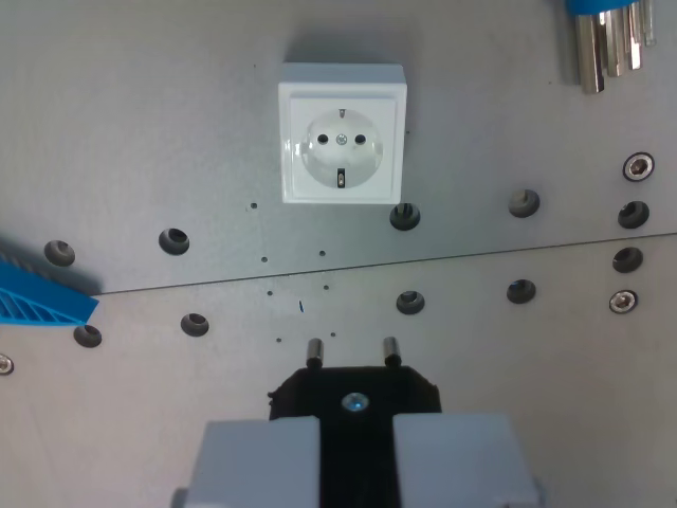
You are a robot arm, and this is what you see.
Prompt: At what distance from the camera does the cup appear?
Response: cup not visible

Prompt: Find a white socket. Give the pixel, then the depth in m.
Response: 342,133, 0.320 m

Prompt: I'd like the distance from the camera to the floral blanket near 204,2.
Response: not in this picture

